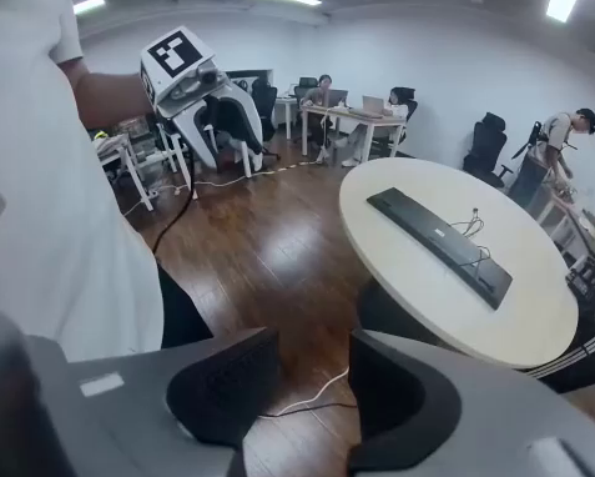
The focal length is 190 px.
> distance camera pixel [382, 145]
Approximately 89.5 inches.
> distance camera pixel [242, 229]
Approximately 57.5 inches.
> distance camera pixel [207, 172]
Approximately 86.4 inches.
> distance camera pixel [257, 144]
Approximately 9.6 inches.
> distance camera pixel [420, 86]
Approximately 75.5 inches.
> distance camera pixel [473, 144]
Approximately 65.2 inches.
